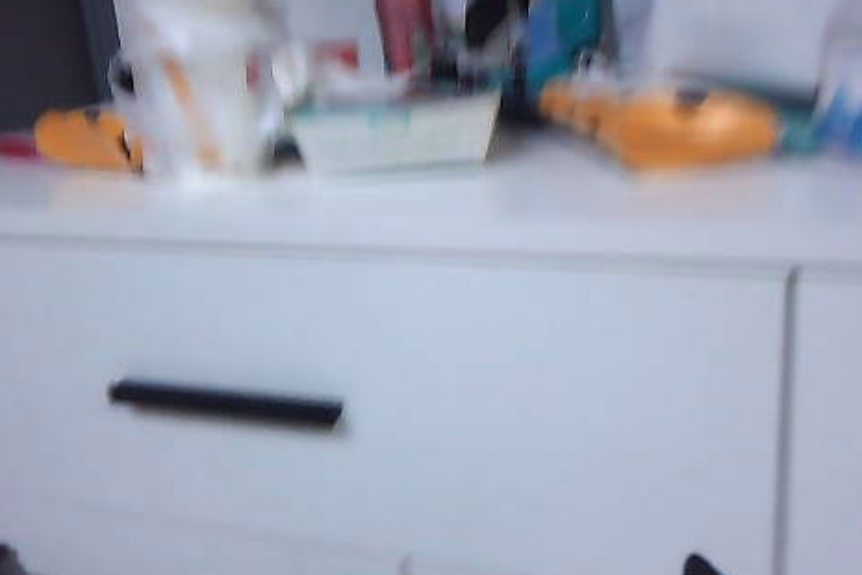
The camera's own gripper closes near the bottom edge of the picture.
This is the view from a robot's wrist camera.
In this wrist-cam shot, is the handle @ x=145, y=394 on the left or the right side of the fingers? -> Left
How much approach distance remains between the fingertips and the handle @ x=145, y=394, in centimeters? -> Roughly 31.1 cm
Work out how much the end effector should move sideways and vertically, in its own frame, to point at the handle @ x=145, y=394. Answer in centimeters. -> Left by 16.0 cm, then down by 25.4 cm
